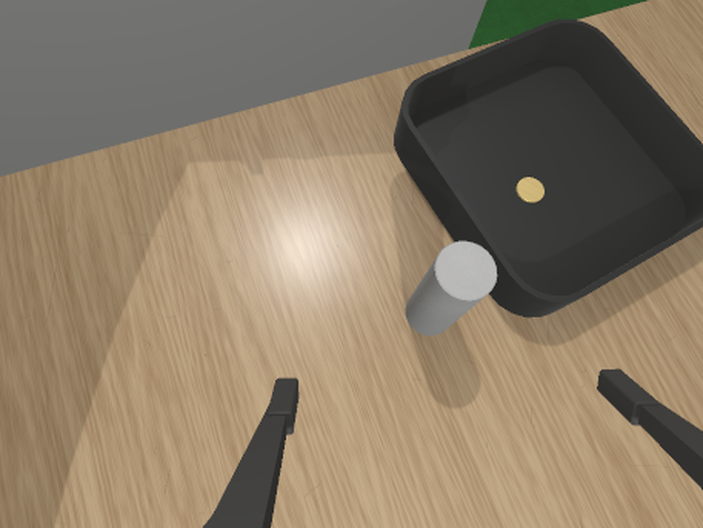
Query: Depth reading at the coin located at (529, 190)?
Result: 33.4 cm
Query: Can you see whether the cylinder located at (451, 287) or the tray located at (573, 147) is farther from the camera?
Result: the tray
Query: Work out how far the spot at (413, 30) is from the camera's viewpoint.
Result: 80.5 cm
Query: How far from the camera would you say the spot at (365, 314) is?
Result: 30.0 cm
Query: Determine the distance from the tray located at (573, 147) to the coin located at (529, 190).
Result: 5.4 cm
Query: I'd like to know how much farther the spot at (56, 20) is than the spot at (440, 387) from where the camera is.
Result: 27.9 cm
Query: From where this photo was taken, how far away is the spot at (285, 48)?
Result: 73.7 cm
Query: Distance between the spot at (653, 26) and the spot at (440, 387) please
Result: 35.9 cm
